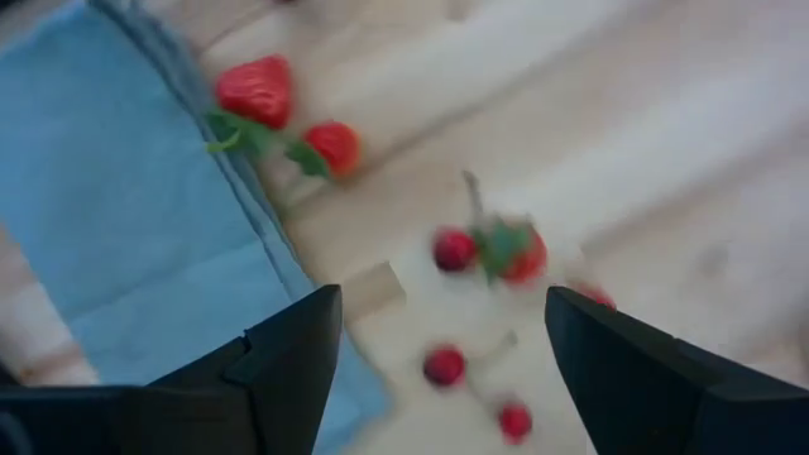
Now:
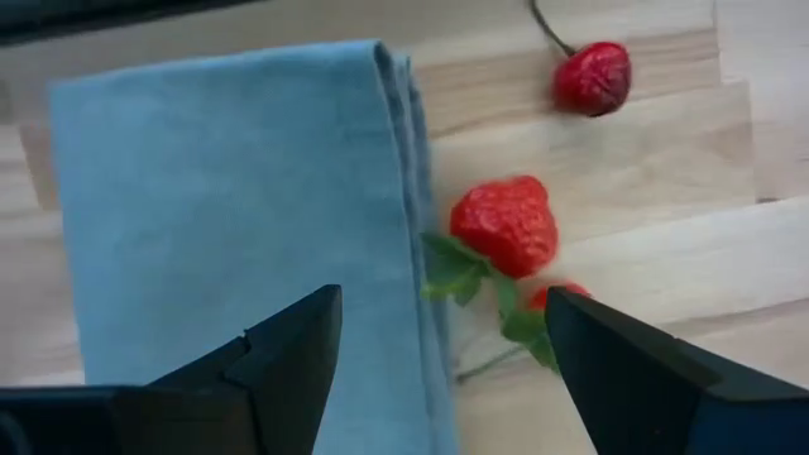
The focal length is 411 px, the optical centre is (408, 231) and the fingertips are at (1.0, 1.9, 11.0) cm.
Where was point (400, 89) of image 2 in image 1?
[133, 21]
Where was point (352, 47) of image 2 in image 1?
[75, 4]
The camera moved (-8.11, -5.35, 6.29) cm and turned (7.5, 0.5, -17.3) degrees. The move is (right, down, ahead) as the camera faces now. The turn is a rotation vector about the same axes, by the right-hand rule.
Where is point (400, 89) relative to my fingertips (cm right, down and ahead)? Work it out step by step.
In image 1: (133, 21)
Lens distortion: small
Corrected for the turn = (133, 21) rotated by (-7.5, -0.5, 17.3) degrees = (209, 17)
Parallax in x = 209 - 400 = -191 px
Pixels from centre = 209 - 408 = -199 px
Depth = (focal length × move right - pixels from centre × move ahead) / parallax = (411 × (-8.11) - (-199) × 6.29) / (-191) = (-3333.21 - (-1251.71)) / (-191) = -2081.5 / (-191) = 10.9 cm
Right of the camera = (x - centre x) × depth / focal length = (400 - 408) × 10.9 / 411 = -0.2 cm
Down from the camera = (y - centre y) × depth / focal length = (89 - 231) × 10.9 / 411 = -3.8 cm
From the fingertips = (right, down, depth) - fingertips = (-0.2, -3.8, 10.9) - (1.0, 1.9, 11.0) = (-1.2, -5.7, -0.1) cm
Between the fingers? no
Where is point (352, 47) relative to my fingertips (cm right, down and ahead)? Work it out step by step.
In image 1: (75, 4)
Lens distortion: small
Corrected for the turn = (75, 4) rotated by (-7.5, -0.5, 17.3) degrees = (163, -13)
Parallax in x = 163 - 352 = -189 px
Pixels from centre = 163 - 408 = -245 px
Depth = (focal length × move right - pixels from centre × move ahead) / parallax = (411 × (-8.11) - (-245) × 6.29) / (-189) = (-3333.21 - (-1541.05)) / (-189) = -1792.16 / (-189) = 9.5 cm
Right of the camera = (x - centre x) × depth / focal length = (352 - 408) × 9.5 / 411 = -1.3 cm
Down from the camera = (y - centre y) × depth / focal length = (47 - 231) × 9.5 / 411 = -4.3 cm
From the fingertips = (right, down, depth) - fingertips = (-1.3, -4.3, 9.5) - (1.0, 1.9, 11.0) = (-2.3, -6.2, -1.5) cm
Between the fingers? no
